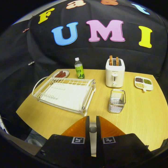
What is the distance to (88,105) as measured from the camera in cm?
38.7

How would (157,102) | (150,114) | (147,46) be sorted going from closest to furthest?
(150,114)
(157,102)
(147,46)

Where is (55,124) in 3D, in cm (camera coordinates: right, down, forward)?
(-16.1, 24.0, 33.1)

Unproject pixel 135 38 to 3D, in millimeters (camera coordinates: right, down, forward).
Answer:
(458, -503, 469)

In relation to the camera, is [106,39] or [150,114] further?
[106,39]

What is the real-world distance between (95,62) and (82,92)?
445mm

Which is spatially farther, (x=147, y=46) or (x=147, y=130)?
(x=147, y=46)

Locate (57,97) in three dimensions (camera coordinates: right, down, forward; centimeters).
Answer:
(-18.8, 10.8, 50.3)

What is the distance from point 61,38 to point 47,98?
70.4cm

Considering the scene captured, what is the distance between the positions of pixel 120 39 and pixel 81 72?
509 mm

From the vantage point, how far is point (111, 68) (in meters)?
0.42

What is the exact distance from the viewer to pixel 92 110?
371mm

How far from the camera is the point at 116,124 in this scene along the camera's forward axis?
0.894ft

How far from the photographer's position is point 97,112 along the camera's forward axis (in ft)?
1.17

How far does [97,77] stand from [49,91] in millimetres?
413

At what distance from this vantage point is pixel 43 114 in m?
0.40

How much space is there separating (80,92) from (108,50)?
0.52 metres

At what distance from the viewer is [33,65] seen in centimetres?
91.8

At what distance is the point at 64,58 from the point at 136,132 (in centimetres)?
97.4

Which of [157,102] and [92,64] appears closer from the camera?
[157,102]

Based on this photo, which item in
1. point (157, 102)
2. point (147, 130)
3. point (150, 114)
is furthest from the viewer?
point (157, 102)

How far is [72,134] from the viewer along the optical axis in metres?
0.08

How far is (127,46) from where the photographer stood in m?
0.55
